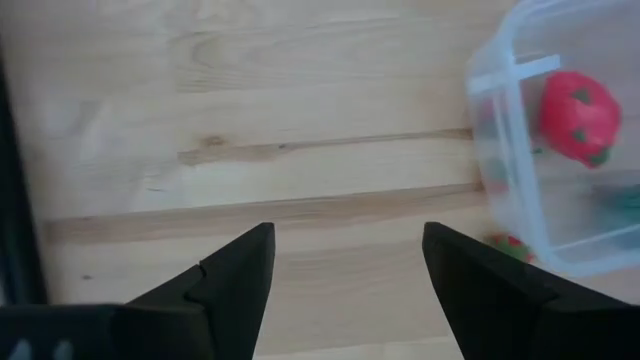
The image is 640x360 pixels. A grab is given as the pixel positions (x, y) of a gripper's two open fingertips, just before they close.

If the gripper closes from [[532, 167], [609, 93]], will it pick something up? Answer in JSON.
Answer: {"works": true}

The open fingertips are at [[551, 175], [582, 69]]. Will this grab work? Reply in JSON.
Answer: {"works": true}

